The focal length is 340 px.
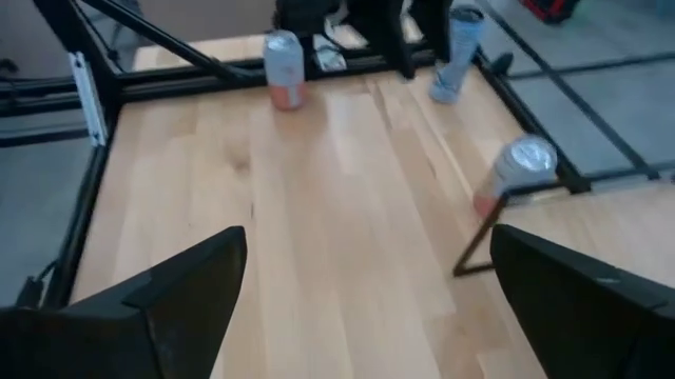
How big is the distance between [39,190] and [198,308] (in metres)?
1.934

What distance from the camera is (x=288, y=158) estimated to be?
565 millimetres

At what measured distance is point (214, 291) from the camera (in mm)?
86

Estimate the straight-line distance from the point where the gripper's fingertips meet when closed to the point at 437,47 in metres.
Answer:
0.309

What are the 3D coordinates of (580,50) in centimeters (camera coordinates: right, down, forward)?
(160.6, -92.8, 223.9)

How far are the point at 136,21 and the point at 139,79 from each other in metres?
0.149

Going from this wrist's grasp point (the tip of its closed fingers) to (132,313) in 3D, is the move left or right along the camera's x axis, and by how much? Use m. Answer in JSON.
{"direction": "left", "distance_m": 0.046}

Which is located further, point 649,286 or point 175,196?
point 175,196

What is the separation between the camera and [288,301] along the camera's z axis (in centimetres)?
42.4

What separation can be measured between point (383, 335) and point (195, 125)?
1.546 ft

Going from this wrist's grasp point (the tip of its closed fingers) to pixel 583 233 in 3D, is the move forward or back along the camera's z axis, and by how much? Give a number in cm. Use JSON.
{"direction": "forward", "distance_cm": 20.8}

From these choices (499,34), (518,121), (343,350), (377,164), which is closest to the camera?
(343,350)

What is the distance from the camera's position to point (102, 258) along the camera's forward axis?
458 mm

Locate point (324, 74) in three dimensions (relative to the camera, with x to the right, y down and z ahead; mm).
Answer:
(-26, -232, 683)

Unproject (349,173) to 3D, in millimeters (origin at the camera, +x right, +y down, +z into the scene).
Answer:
(19, -27, 546)

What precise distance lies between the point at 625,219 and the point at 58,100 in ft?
2.863

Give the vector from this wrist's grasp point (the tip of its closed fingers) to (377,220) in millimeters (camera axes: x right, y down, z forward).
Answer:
(47, 25, 385)

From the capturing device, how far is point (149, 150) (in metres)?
0.578

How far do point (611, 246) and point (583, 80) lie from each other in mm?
2247

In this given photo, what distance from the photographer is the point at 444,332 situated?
40.3 centimetres

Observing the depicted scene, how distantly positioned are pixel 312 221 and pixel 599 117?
2033mm

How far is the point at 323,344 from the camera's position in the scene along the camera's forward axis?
39.4cm

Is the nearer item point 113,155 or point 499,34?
point 113,155

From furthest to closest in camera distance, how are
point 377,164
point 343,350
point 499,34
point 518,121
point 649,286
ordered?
point 499,34 → point 518,121 → point 377,164 → point 343,350 → point 649,286

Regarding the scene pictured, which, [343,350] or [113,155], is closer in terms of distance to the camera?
[343,350]

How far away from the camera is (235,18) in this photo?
1.168m

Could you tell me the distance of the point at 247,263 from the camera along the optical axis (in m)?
0.453
